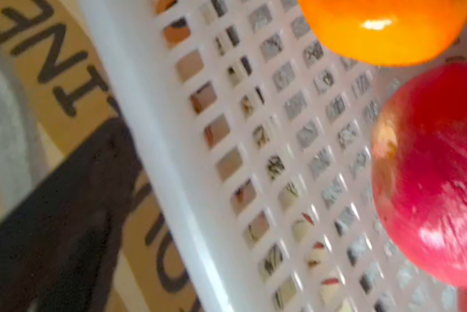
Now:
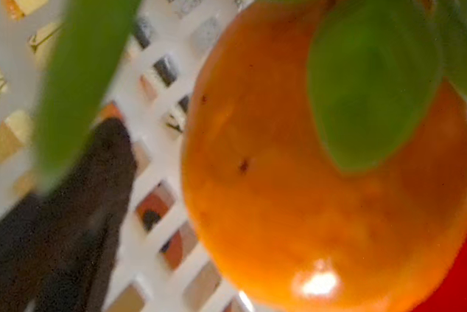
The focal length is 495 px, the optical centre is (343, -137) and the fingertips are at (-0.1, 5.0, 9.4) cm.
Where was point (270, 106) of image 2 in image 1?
out of view
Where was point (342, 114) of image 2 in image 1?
out of view
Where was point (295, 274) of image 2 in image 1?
[368, 11]
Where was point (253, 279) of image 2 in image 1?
[343, 16]
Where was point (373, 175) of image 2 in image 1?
out of view
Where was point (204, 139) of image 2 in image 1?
out of view
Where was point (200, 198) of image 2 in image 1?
out of view
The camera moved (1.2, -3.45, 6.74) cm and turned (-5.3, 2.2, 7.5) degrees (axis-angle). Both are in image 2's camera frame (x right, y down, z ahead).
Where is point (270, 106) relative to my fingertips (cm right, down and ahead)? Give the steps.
Match in image 1: out of view, so can't triangulate
Depth: about 8.2 cm
Right of the camera: about -1.2 cm
Down from the camera: about 3.8 cm
From the fingertips = (right, down, depth) - fingertips = (-1.2, 3.8, 8.2) - (-0.1, 5.0, 9.4) = (-1.1, -1.2, -1.2) cm
Is that point where the fingertips would close? maybe
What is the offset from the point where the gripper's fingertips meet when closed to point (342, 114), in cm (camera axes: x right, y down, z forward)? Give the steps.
Match in image 1: out of view, so can't triangulate
Depth: about 7.3 cm
Right of the camera: about 0.0 cm
Down from the camera: about 3.5 cm
From the fingertips = (right, down, depth) - fingertips = (0.0, 3.5, 7.3) - (-0.1, 5.0, 9.4) = (0.1, -1.5, -2.1) cm
Is that point where the fingertips would close? no
